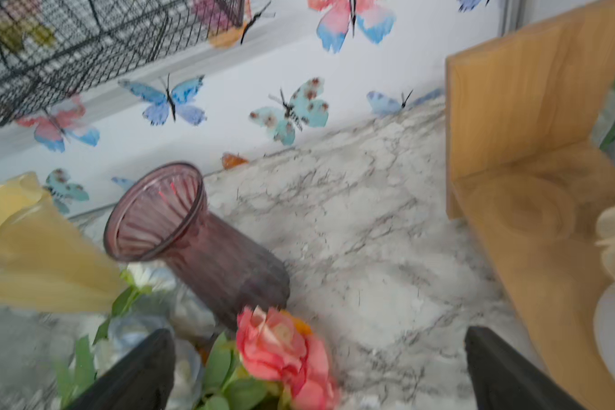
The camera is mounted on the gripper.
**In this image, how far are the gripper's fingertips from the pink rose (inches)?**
Roughly 8.4 inches.

